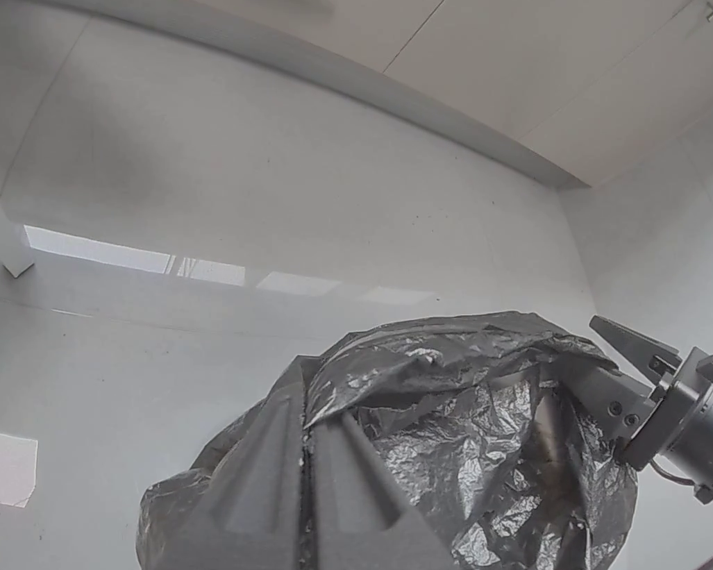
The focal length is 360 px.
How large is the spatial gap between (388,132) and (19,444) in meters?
0.726

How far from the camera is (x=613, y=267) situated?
90.4 centimetres

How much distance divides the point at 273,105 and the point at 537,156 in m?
0.707

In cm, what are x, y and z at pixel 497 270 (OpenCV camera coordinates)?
(28.2, -2.3, 71.5)

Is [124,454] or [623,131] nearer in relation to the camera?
[124,454]

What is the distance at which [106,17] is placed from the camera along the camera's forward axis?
0.381 metres

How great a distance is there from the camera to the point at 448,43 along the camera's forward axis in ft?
1.556

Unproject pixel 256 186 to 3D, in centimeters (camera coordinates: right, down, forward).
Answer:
(-13.4, -13.1, 45.9)

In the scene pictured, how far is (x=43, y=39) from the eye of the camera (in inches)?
12.30

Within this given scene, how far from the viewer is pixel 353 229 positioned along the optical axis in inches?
21.01

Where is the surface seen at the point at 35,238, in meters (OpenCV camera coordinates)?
(-0.330, -0.033, 0.283)

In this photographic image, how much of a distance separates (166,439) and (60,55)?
20.48 inches

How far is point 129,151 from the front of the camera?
1.198 ft

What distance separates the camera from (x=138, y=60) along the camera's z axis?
1.311ft

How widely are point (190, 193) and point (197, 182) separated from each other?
0.059ft

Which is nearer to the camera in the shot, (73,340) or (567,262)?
(73,340)

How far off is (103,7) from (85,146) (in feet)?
0.898

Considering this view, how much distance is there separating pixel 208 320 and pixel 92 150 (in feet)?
0.824

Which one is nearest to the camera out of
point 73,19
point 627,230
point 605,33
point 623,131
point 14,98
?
point 14,98

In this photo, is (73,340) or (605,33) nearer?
(73,340)

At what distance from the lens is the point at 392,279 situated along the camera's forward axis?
1.795ft

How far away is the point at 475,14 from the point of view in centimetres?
42.7

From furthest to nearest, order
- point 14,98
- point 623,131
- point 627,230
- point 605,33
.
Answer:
point 627,230, point 623,131, point 605,33, point 14,98
